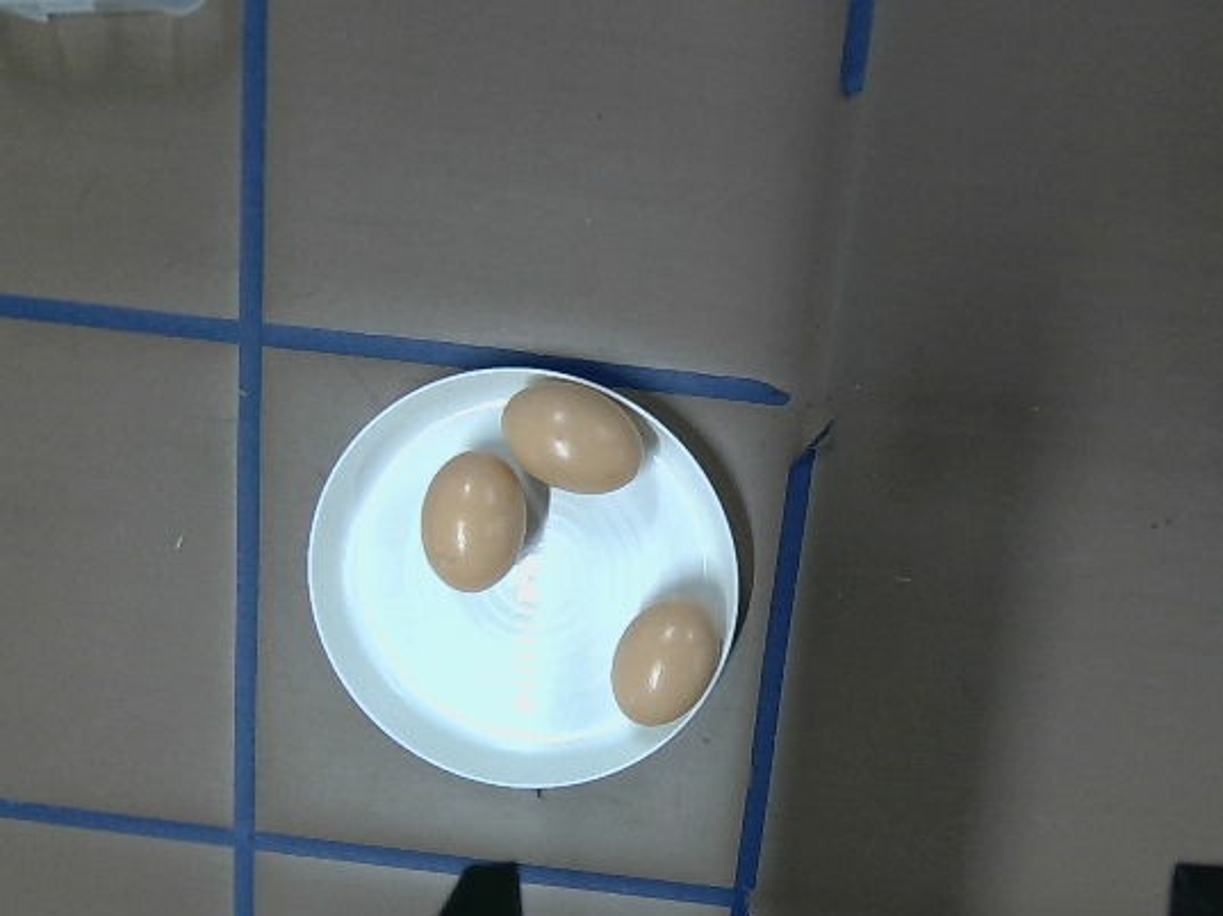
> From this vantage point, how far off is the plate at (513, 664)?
18.5 inches
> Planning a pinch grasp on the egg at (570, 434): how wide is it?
2.4 inches
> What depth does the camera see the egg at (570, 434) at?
16.2 inches
